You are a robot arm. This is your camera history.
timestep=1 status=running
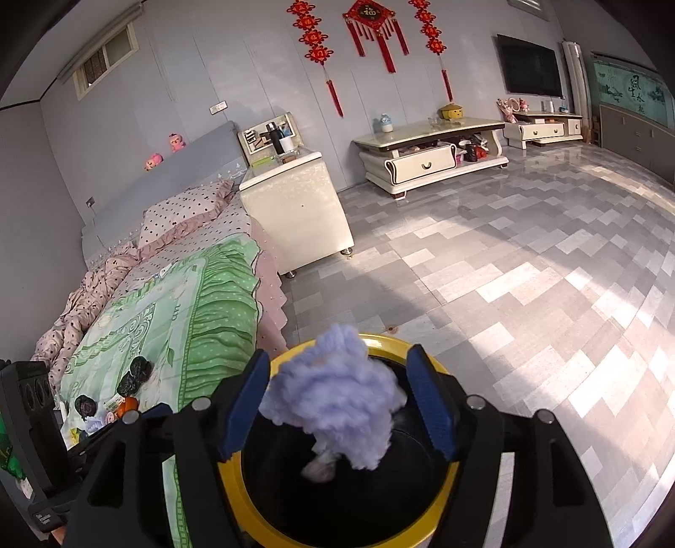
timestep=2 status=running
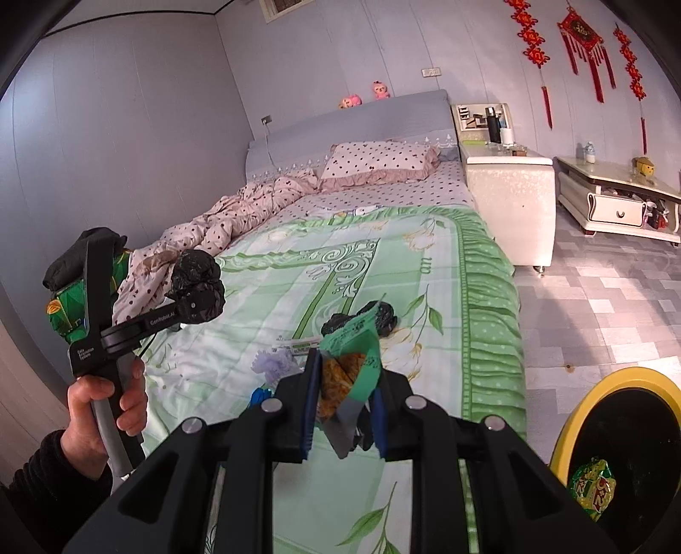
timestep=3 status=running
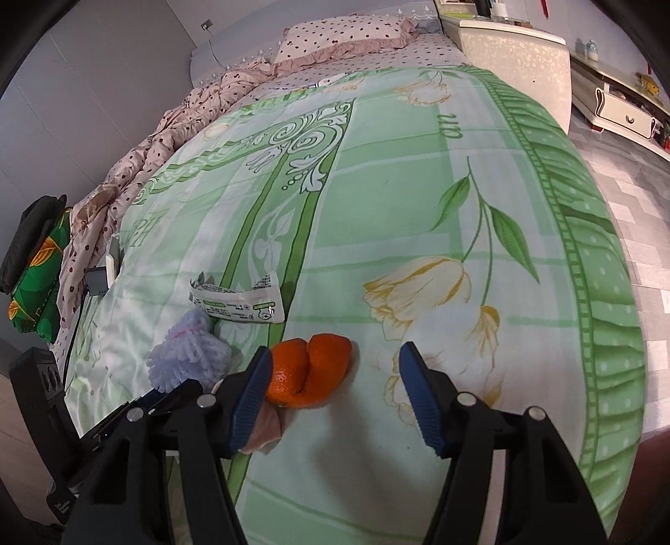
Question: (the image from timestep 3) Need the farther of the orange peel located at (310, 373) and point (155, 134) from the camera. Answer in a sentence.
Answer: Checking the orange peel located at (310, 373) against point (155, 134), the farther from the camera turns out to be point (155, 134).

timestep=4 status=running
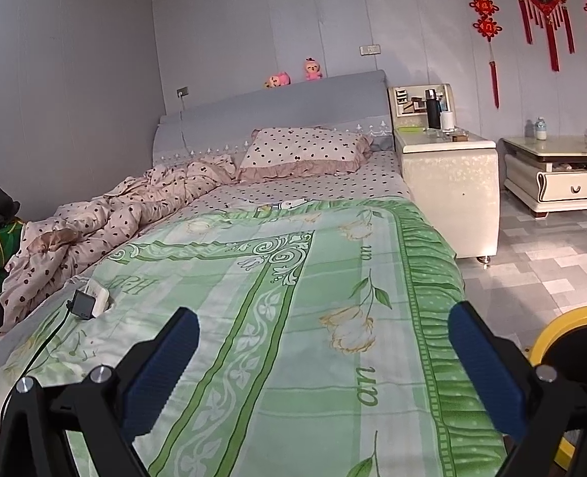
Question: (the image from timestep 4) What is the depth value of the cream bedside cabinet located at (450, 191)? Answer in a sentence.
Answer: Measured from the camera, the cream bedside cabinet located at (450, 191) is 1.25 metres away.

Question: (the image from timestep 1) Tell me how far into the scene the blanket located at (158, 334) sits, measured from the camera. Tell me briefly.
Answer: The blanket located at (158, 334) sits 0.53 metres from the camera.

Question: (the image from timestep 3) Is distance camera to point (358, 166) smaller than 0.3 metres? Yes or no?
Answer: Yes

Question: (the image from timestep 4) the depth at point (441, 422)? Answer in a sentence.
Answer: The estimated depth of point (441, 422) from the camera is 0.26 metres.

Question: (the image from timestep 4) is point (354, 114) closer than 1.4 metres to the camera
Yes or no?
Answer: No

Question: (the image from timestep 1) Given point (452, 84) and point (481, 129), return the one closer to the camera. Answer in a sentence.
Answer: Looking at point (452, 84) and point (481, 129), the camera sits closer to point (481, 129).

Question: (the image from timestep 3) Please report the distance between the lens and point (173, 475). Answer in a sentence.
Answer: Judging by eye, point (173, 475) is 0.14 metres from the camera.

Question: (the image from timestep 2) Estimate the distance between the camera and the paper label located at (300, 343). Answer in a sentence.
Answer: Relative to the camera, the paper label located at (300, 343) sits at a depth of 0.44 metres.

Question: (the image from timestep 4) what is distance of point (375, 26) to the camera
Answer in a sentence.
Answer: Relative to the camera, point (375, 26) sits at a depth of 1.94 metres.

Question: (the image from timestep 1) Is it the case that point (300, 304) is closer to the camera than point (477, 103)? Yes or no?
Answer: Yes

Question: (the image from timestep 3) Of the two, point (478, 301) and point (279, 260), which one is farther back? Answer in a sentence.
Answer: Ranking point (478, 301) and point (279, 260) by depth, the farther comes out as point (279, 260).

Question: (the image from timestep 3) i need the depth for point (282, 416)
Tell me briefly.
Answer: Looking through the camera, point (282, 416) is about 0.15 metres away.

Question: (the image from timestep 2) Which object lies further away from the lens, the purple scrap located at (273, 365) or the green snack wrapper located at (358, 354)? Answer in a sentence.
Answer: Checking the purple scrap located at (273, 365) against the green snack wrapper located at (358, 354), the farther from the camera turns out to be the purple scrap.

